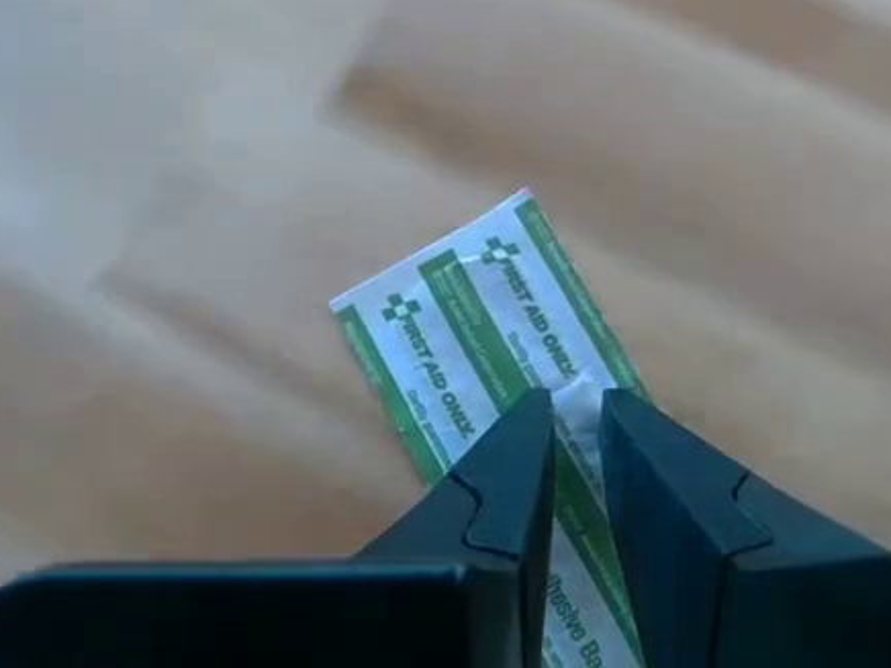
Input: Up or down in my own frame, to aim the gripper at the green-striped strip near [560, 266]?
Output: Up
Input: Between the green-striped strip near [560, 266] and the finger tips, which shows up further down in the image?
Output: The finger tips
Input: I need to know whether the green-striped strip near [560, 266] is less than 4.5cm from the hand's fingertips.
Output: Yes
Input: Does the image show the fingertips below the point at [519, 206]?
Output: Yes
